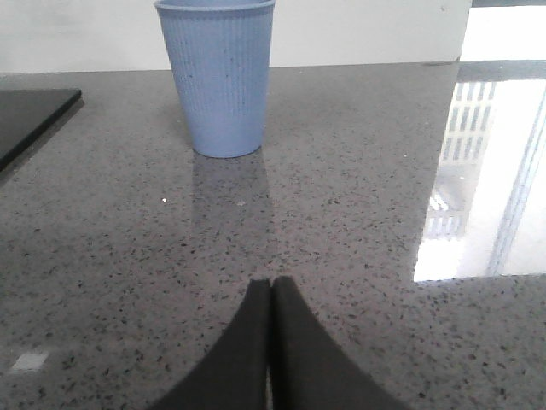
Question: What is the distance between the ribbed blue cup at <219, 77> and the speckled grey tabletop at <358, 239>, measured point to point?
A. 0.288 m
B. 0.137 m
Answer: B.

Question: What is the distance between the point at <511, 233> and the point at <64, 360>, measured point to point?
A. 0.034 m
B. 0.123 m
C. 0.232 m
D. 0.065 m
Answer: C.

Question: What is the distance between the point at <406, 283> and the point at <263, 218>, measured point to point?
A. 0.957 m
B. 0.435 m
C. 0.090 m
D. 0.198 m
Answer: C.

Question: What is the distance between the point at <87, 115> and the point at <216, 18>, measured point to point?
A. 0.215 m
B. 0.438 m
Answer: A.

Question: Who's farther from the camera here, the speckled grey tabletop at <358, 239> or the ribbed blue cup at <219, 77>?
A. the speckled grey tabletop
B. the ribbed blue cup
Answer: B.

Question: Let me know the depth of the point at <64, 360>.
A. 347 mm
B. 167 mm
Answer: B.

